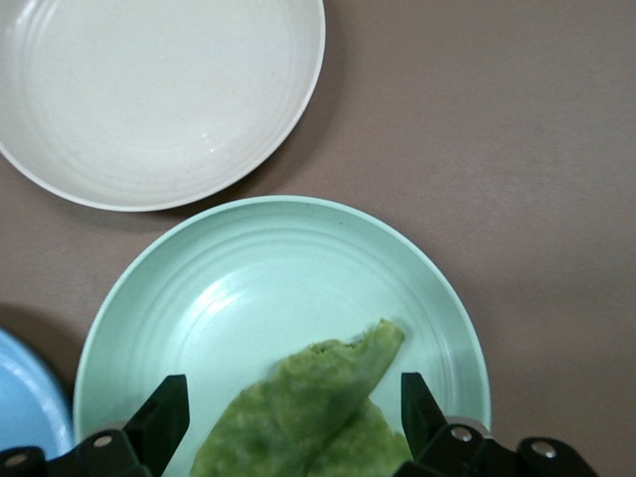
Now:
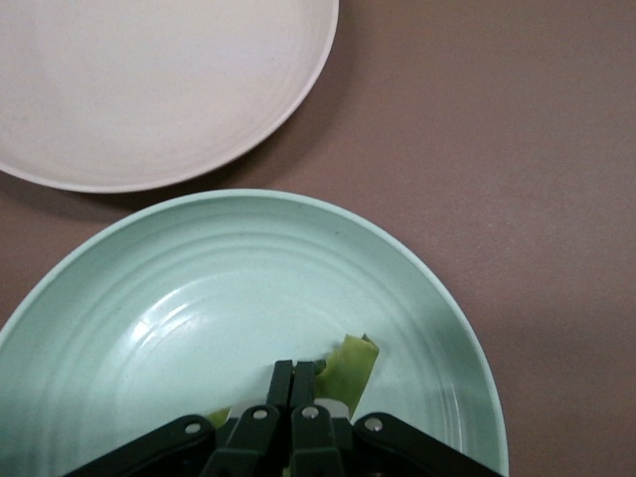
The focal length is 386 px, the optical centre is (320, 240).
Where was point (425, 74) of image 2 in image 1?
[410, 69]
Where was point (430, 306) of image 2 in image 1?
[423, 278]
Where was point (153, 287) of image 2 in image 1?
[198, 281]
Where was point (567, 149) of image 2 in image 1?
[543, 126]
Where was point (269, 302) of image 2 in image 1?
[291, 284]
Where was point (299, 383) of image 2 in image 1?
on the gripper
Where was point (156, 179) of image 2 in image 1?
[190, 194]
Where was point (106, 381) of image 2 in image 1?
[171, 356]
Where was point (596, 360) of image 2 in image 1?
[571, 309]
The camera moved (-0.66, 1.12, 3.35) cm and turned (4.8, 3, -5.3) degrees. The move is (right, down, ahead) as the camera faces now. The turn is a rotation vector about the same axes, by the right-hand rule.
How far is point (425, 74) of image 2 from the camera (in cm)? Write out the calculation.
Same point in image 1: (410, 69)
Lens distortion: small
Corrected for the turn = (410, 69) rotated by (-4.8, -3, 5.3) degrees = (400, 116)
Shift in y = 116 - 74 = 42 px
Pixels from centre = 116 - 240 = -124 px
Depth = (focal length · move down - pixels from centre · move ahead) / shift = (386 · 1.12 - (-124) · 3.35) / 42 = (432.32 - (-415.4)) / 42 = 847.72 / 42 = 20.2 cm
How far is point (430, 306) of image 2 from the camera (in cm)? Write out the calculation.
Same point in image 1: (423, 278)
Lens distortion: small
Corrected for the turn = (423, 278) rotated by (-4.8, -3, 5.3) degrees = (397, 319)
Shift in x = 397 - 430 = -33 px
Pixels from centre = 397 - 320 = 77 px
Depth = (focal length · move right - pixels from centre · move ahead) / shift = (386 · (-0.66) - 77 · 3.35) / (-33) = (-254.76 - 257.95) / (-33) = -512.71 / (-33) = 15.5 cm
